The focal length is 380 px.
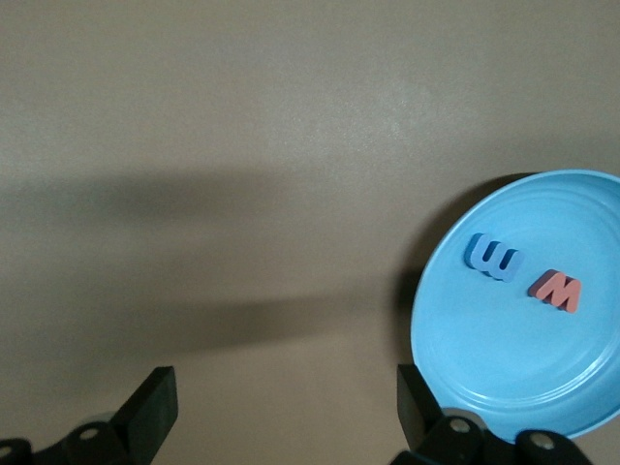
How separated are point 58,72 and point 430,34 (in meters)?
0.222

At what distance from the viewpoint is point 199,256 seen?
0.241 meters

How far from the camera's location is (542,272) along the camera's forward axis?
26.5 cm

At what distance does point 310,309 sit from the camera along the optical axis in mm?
256

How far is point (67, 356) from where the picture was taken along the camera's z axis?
0.799 ft

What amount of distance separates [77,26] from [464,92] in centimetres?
23.4

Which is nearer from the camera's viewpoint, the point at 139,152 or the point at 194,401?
the point at 139,152

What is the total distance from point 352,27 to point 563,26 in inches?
5.44

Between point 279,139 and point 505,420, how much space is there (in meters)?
0.260

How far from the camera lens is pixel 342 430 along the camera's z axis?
277 millimetres

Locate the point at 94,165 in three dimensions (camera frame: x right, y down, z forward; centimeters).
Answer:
(-13.1, -4.1, 22.4)

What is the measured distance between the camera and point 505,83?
0.242m

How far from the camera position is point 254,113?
0.228 metres

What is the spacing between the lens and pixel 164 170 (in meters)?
0.229

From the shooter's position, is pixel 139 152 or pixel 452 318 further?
pixel 452 318

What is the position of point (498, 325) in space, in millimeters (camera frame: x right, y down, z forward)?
(135, 66, 269)

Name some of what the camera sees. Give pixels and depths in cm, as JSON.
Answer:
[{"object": "blue letter", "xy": [494, 257], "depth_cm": 25.4}, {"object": "blue plate", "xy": [504, 368], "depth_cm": 27.6}]
